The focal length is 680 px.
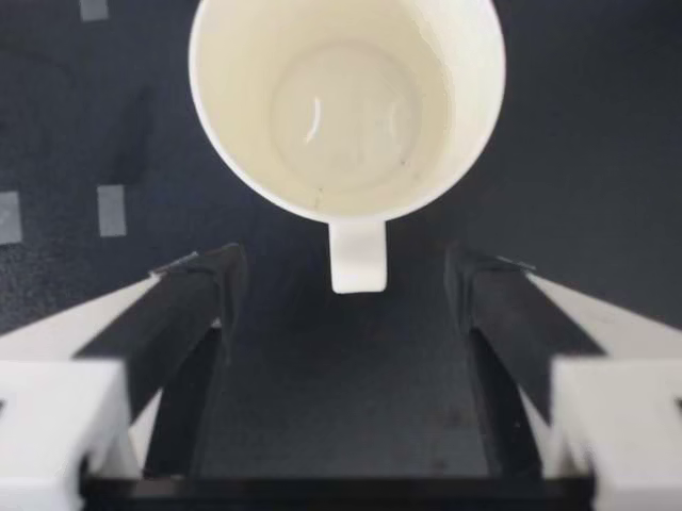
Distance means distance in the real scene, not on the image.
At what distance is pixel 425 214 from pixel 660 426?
0.203 m

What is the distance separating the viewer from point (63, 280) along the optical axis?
259 mm

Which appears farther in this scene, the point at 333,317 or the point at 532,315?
the point at 333,317

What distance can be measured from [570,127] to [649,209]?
0.144 ft

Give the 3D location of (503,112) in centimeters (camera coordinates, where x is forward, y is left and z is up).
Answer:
(25.8, -6.3, 5.8)

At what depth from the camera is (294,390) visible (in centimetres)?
26.3

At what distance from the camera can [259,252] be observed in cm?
26.0

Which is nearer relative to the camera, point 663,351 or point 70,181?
point 663,351

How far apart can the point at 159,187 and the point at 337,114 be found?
73 millimetres

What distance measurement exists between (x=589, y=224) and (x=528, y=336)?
0.647 ft

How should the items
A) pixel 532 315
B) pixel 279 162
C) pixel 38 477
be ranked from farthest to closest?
pixel 279 162 > pixel 532 315 > pixel 38 477

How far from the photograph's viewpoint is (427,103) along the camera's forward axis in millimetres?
243

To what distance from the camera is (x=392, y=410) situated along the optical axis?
26.4cm

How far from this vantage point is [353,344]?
262 millimetres

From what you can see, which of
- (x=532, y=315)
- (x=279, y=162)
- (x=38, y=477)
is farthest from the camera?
(x=279, y=162)

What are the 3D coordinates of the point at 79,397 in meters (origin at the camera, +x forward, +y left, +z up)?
(0.064, 0.024, -0.013)

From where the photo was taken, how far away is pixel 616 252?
0.854 feet

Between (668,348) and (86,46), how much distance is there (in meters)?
0.241

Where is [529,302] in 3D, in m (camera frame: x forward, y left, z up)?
(0.087, -0.025, -0.005)

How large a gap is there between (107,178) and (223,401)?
0.317 ft

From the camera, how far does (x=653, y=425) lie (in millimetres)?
60

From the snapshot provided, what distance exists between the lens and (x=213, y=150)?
0.846 feet

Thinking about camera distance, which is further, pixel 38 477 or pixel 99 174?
pixel 99 174
